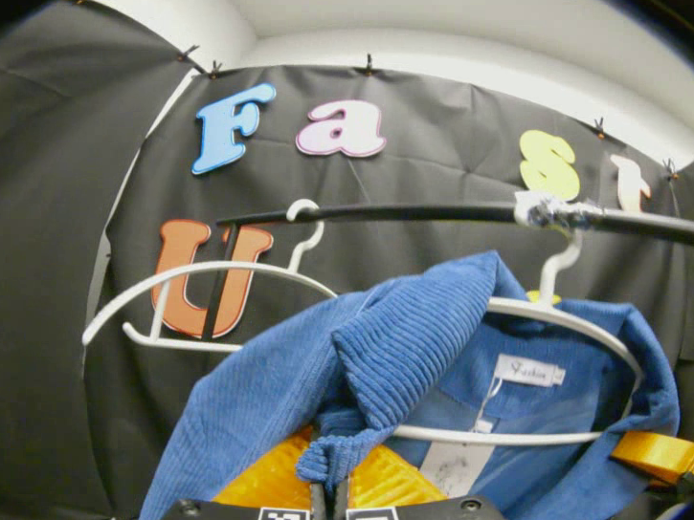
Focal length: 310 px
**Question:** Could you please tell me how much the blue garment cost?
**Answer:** Sorry, the photo can't tell me that.

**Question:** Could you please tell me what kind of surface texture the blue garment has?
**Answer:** Ribbed, like corduroy.

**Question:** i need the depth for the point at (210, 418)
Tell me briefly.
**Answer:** Relative to the camera, the point at (210, 418) sits at a depth of 0.123 meters.

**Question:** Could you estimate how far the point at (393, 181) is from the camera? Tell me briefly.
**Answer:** The point at (393, 181) is at a depth of 0.670 meters.

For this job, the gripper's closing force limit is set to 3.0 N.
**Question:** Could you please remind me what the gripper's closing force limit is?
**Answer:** The gripper's closing force limit is 3.0 N.

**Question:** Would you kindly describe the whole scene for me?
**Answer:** A blue garment hangs from a dark rail, partly on a white hanger, with another white hanger beside it. Behind them is a black backdrop held up by clips and decorated with colourful letters. Orange gripper fingers are visible near the bottom, by the fabric.

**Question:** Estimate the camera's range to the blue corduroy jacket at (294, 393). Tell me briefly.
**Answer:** The blue corduroy jacket at (294, 393) is at a depth of 0.122 meters.

